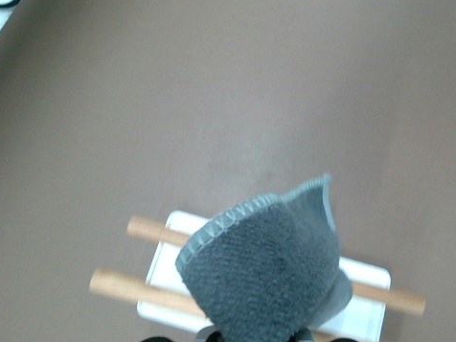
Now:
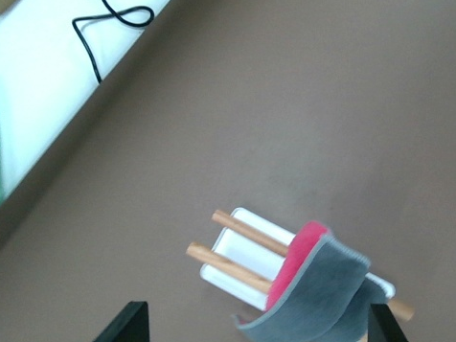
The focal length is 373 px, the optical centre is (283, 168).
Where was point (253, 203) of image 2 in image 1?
[193, 203]
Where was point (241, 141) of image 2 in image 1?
[165, 128]
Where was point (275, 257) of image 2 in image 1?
hidden
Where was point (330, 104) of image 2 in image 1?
[269, 65]
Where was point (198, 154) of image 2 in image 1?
[111, 155]
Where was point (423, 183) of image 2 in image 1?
[398, 139]
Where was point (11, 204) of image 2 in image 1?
out of view
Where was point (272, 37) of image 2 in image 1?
out of view
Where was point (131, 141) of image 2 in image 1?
[17, 154]
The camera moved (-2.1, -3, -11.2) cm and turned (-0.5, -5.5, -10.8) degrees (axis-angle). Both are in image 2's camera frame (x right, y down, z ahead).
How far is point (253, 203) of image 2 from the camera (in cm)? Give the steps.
Same point in image 1: (193, 203)
Lens distortion: small
With the camera's turn undone = (193, 203) rotated by (0.5, 5.5, 10.8) degrees = (225, 185)
Parallax in x = 225 − 253 = -28 px
Pixels from centre = 225 − 283 = -58 px
Depth = (focal length × move right − pixels from centre × move ahead) ÷ parallax = (373 × (-2.1) − (-58) × (-11.2)) ÷ (-28) = (-783.3 − 649.6) ÷ (-28) = -1432.9 ÷ (-28) = 51.2 cm
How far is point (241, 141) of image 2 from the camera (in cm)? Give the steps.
Same point in image 1: (165, 128)
Lens distortion: small
With the camera's turn undone = (165, 128) rotated by (0.5, 5.5, 10.8) degrees = (213, 108)
Parallax in y = 108 − 141 = -33 px
Pixels from centre = 108 − 168 = -60 px
Depth = (focal length × move down − pixels from centre × move ahead) ÷ parallax = (373 × (-3) − (-60) × (-11.2)) ÷ (-33) = (-1119 − 672) ÷ (-33) = -1791 ÷ (-33) = 54.3 cm
